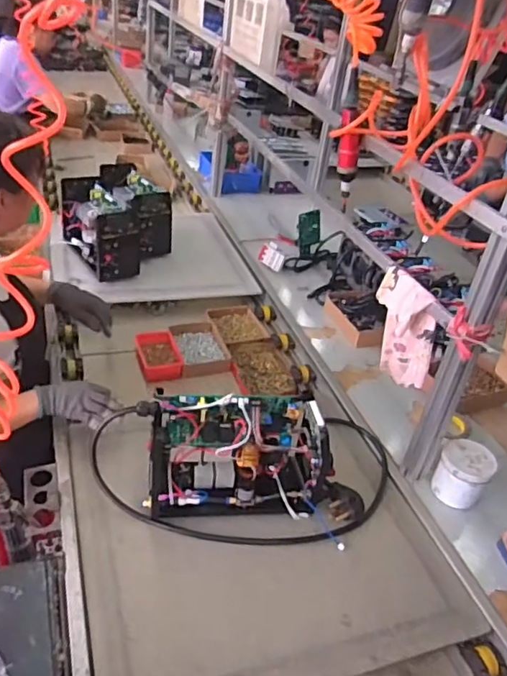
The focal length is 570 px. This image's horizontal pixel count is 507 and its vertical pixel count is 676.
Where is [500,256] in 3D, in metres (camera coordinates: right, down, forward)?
(0.372, -0.123, 0.855)

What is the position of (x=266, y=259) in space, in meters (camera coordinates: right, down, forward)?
(0.041, -0.252, 1.817)

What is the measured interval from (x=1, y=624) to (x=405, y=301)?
843 millimetres

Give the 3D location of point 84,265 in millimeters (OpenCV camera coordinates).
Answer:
(-500, -214, 1677)

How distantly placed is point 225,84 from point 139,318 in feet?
3.229

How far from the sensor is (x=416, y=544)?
1.000 meters

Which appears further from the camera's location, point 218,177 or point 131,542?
point 218,177

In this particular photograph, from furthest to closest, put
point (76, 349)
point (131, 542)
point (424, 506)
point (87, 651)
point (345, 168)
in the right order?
point (76, 349) → point (345, 168) → point (424, 506) → point (131, 542) → point (87, 651)

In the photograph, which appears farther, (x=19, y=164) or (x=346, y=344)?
(x=346, y=344)

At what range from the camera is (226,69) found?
6.708 ft

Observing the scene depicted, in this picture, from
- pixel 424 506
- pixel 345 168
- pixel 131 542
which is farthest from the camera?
pixel 345 168

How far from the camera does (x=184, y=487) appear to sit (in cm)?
97.3

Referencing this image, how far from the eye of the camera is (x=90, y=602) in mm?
840

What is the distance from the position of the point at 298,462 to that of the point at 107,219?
2.780 feet

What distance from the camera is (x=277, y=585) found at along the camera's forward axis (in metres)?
0.920

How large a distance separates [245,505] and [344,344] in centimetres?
65.0

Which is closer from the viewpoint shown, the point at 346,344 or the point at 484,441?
the point at 484,441

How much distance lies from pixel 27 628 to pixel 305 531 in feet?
1.484

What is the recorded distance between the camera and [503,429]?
1.278 m

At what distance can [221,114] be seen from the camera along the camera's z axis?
6.739 ft

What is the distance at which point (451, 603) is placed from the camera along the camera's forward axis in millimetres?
906

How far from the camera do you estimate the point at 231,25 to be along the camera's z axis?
1857 millimetres

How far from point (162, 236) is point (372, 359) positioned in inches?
29.79
